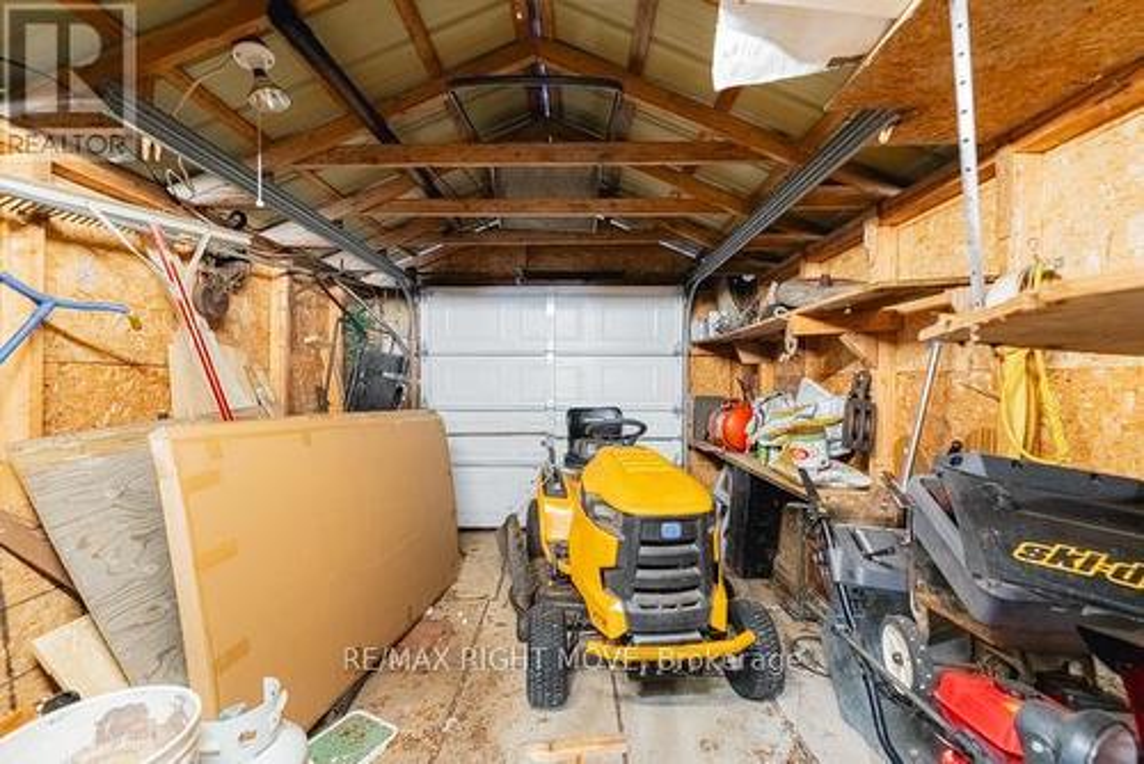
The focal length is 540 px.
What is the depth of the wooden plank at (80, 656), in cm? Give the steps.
Edges: (57, 626), (97, 694)
Physical span ≈ 25.0 cm
Span in pixels = √((97 - 57)² + (694 - 626)²) = 79 px
Depth = focal length × physical span / span in pixels = 540 × 25.0 / 79 = 170.9 cm
